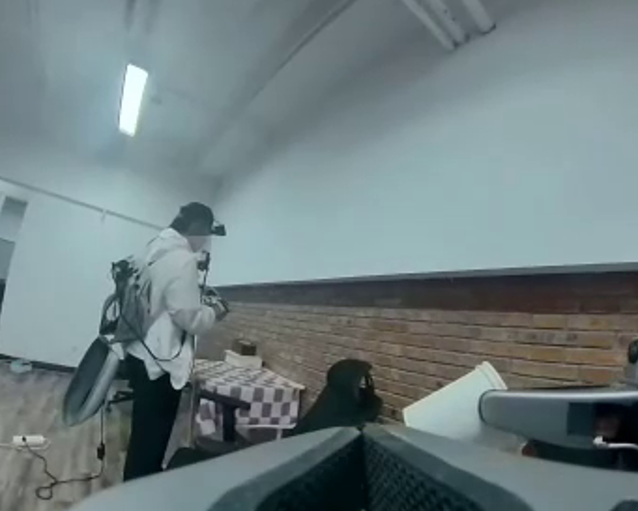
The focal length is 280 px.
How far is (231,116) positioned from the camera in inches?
116.37

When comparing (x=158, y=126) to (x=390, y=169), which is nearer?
(x=390, y=169)

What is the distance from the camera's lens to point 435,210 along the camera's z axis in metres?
1.171

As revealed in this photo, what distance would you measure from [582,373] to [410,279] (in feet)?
2.753

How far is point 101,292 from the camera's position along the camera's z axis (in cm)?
323.1

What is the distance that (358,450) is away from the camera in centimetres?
9.1

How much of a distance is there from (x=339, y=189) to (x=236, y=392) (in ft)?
4.401

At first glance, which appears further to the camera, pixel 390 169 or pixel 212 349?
pixel 212 349

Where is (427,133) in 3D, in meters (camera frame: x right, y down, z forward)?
(0.535, -0.631, 1.332)

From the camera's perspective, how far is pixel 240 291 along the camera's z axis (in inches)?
116.45

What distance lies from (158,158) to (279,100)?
7.487ft

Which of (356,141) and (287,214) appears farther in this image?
(287,214)

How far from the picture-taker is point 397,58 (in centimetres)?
174.1

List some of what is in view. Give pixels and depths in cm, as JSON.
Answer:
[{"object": "cup", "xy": [453, 395], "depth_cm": 17.8}]

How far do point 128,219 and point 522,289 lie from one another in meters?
4.299

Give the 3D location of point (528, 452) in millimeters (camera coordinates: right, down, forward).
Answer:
(138, 130, 131)

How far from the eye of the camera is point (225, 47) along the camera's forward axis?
7.059 feet

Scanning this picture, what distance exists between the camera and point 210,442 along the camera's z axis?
0.710 m
